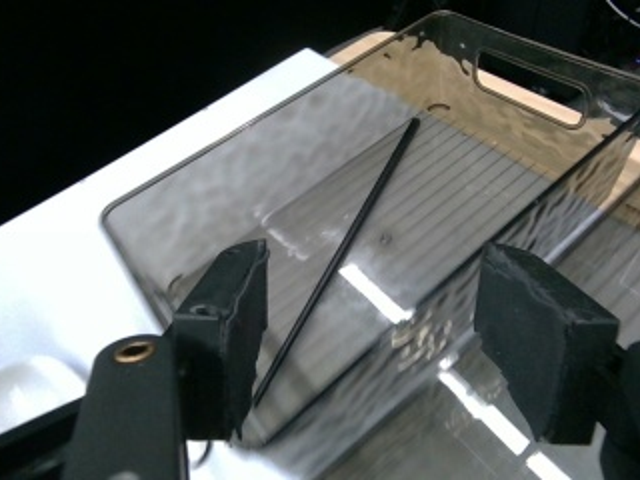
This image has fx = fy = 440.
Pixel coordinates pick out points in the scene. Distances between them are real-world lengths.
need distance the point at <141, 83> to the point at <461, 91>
22.4 inches
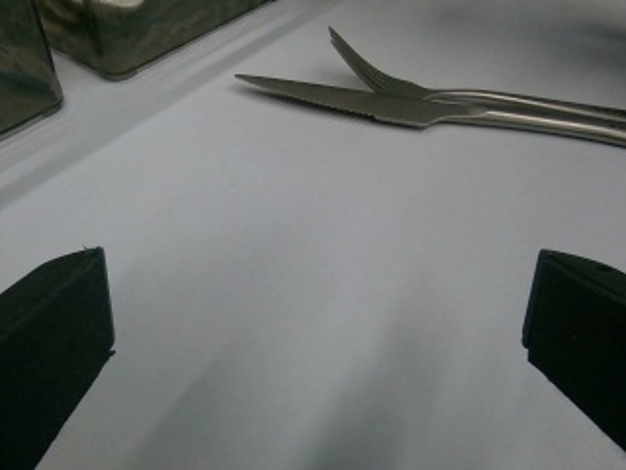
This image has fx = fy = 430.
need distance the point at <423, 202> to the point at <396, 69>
4.2 inches
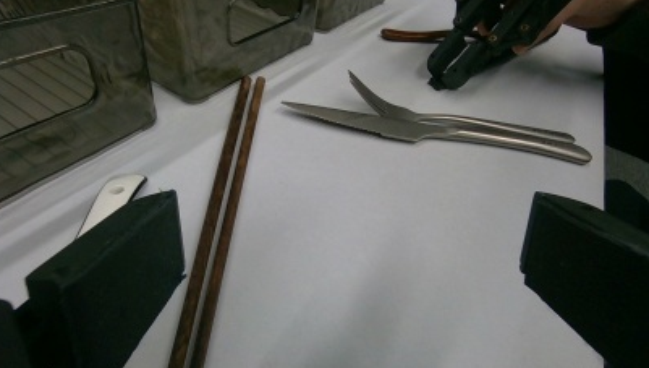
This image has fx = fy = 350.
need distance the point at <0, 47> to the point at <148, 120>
3.3 inches
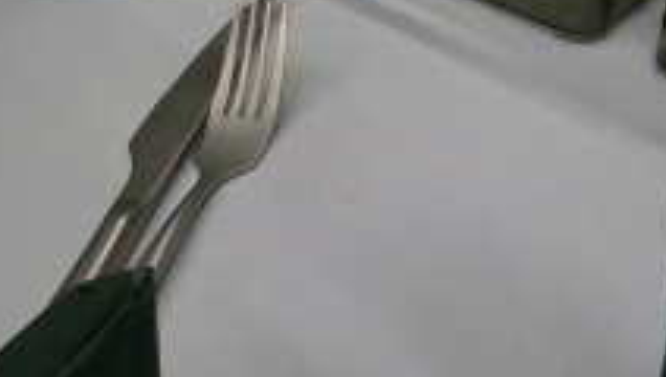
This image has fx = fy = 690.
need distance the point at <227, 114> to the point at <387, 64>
2.3 inches
